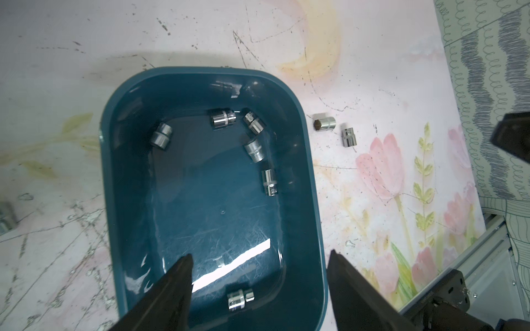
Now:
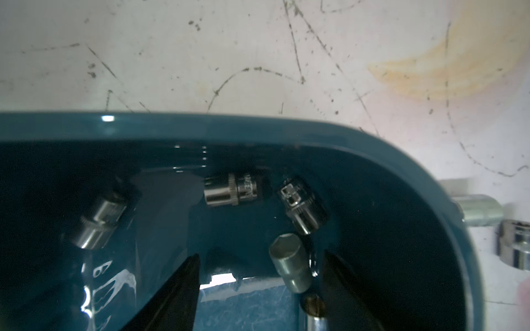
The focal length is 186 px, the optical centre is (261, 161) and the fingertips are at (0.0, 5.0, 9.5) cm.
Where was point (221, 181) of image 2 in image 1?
[219, 112]
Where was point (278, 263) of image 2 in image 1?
[248, 147]
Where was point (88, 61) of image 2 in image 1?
[142, 63]
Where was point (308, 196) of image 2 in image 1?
[256, 117]
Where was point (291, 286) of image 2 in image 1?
[256, 157]
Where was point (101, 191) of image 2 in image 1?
[160, 122]
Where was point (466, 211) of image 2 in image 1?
[322, 123]
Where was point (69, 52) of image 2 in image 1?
[131, 59]
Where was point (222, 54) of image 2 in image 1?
[209, 60]
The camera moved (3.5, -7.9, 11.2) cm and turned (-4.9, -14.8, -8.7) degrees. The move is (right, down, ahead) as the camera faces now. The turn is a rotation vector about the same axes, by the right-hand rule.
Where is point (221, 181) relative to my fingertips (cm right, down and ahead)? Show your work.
Match in image 1: (219, 112)
Lens distortion: small, but non-square pixels can throw off triangulation
Depth by eye ≈ 9.1 cm
Right of the camera = (x - centre x) · depth / focal length = (221 - 261) · 9.1 / 186 = -2.0 cm
Down from the camera = (y - centre y) · depth / focal length = (181 - 161) · 9.1 / 186 = 1.0 cm
From the fingertips = (right, down, depth) - fingertips = (-2.0, 1.0, 9.1) - (0.0, 5.0, 9.5) = (-2.0, -4.0, -0.4) cm
If I closed now, would that point be between the fingertips? no
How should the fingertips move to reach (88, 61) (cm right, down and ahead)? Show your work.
Match in image 1: (142, 63)
Lens distortion: small
With the camera's turn undone = (142, 63) rotated by (4.9, 14.8, 8.7) degrees = (213, 41)
Disparity in x = 213 - 88 = 125 px
Pixels from centre = 213 - 261 = -48 px
Depth = (focal length · move right - pixels from centre · move ahead) / disparity = (186 · 3.5 - (-48) · 11.2) / 125 = (651 - (-537.6)) / 125 = 1188.6 / 125 = 9.5 cm
Right of the camera ≈ -8.9 cm
Down from the camera ≈ -4.8 cm
From the fingertips = (right, down, depth) - fingertips = (-8.9, -4.8, 9.5) - (0.0, 5.0, 9.5) = (-8.9, -9.8, 0.0) cm
If I closed now, would that point be between the fingertips? no
